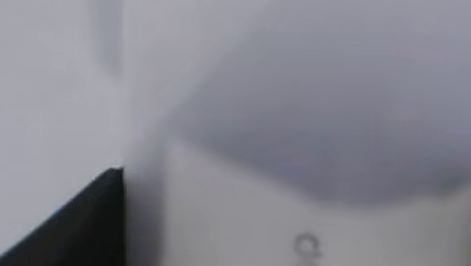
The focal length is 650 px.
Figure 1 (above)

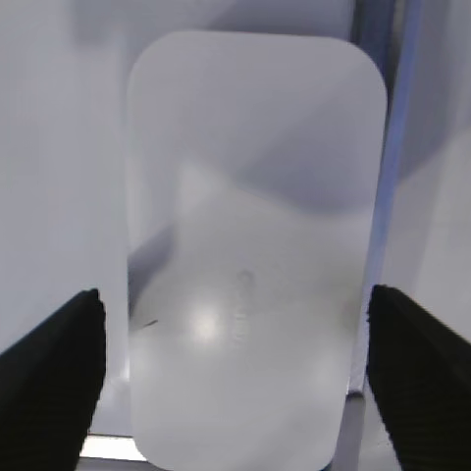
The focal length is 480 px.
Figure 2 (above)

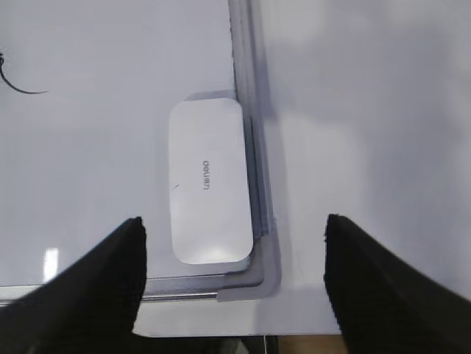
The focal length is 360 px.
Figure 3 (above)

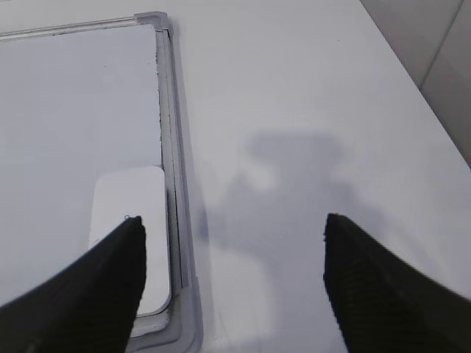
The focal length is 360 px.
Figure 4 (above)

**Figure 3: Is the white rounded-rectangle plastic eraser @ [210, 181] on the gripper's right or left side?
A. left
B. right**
A. left

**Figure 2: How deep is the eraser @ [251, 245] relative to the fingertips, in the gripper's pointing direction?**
0.4 inches

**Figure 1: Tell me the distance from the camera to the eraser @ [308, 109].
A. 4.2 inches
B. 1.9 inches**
A. 4.2 inches

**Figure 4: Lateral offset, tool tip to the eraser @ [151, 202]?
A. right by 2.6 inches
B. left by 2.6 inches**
B. left by 2.6 inches

